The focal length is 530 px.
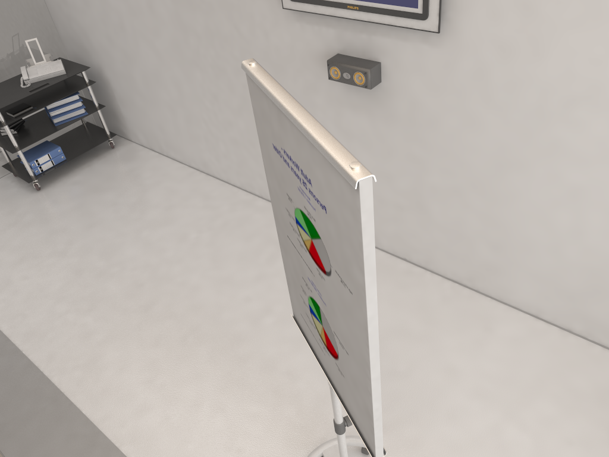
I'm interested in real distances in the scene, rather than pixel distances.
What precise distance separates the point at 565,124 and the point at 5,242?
14.0ft

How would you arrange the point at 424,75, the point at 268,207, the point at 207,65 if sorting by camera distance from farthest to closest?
the point at 268,207
the point at 207,65
the point at 424,75

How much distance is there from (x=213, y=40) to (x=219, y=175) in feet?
4.39

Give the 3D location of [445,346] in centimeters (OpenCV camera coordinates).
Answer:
(84, 70, 314)

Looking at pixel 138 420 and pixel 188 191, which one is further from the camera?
pixel 188 191

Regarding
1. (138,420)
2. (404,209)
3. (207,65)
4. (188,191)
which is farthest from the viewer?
(188,191)

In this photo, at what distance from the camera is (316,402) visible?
9.71ft

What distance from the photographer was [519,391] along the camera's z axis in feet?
9.42

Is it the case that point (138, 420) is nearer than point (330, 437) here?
No

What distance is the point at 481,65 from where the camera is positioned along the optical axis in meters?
2.54

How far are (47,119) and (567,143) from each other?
4.61m

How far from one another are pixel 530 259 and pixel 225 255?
213 centimetres

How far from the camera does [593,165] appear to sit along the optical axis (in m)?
2.46

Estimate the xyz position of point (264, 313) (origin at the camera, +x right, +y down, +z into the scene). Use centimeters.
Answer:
(-26, 57, 350)

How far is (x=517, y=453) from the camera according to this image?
2.62 m

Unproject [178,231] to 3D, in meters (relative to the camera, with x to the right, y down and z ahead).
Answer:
(-1.03, 0.03, 4.28)

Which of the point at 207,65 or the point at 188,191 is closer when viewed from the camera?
the point at 207,65

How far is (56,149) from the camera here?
16.5ft

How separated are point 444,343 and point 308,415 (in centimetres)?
92

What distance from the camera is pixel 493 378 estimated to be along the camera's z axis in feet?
9.66

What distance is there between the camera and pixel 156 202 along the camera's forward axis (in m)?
4.64

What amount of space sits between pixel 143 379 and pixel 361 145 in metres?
1.99

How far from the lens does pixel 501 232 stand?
9.98ft
